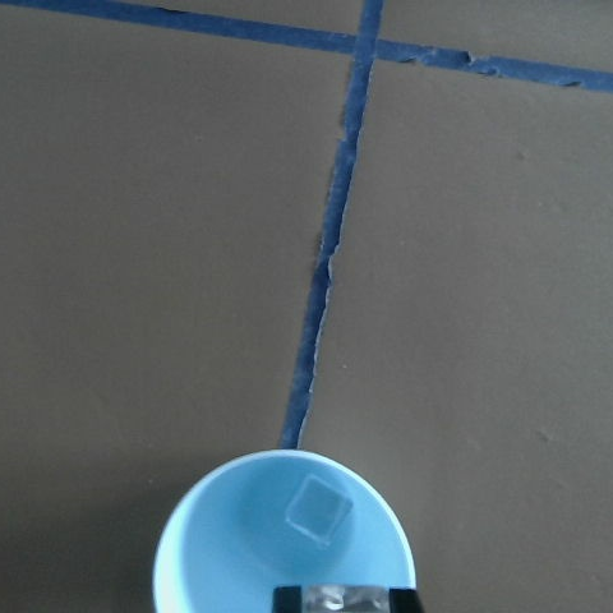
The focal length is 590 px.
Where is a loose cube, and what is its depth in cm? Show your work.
Location: (317, 512)
Endpoints: (293, 496), (339, 524)
Size in pixels = √((339 - 293)² + (524 - 496)²) = 54 px
True size ≈ 2.2 cm
Distance = focal length × true size / size in pixels = 590 × 2.2 / 54 = 24.0 cm
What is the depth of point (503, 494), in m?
0.25
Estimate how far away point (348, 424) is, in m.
0.26
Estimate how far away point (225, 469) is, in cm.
18.4
